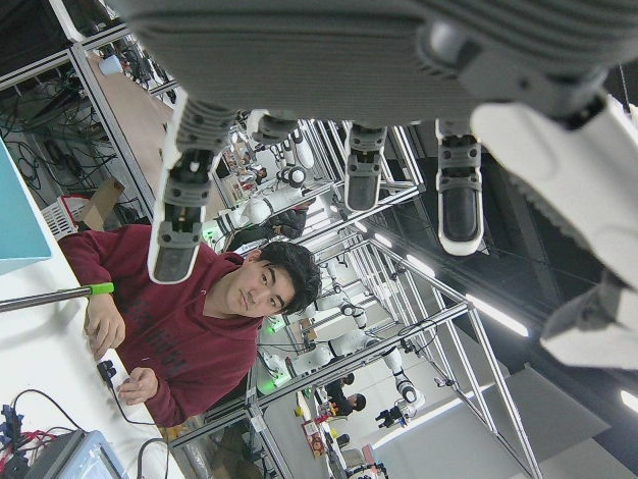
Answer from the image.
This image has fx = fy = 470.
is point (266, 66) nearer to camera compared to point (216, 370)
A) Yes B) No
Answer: A
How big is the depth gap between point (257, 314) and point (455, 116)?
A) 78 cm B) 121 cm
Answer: B
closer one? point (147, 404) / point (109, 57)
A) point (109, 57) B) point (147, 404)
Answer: B
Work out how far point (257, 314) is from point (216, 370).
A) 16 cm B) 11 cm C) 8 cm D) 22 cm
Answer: D
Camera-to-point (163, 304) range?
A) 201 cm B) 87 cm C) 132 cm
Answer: C
